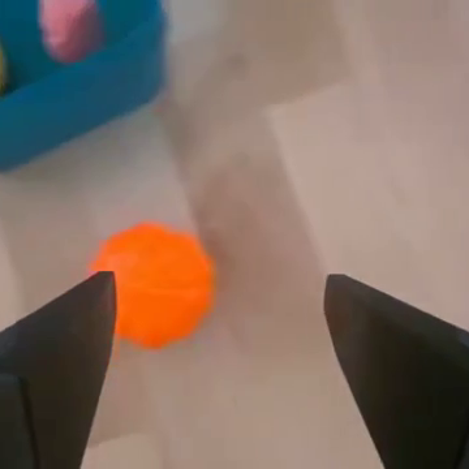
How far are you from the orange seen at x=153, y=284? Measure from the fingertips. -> approximately 2.4 inches
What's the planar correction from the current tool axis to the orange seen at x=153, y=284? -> 0.8 inches left; 0.8 inches down
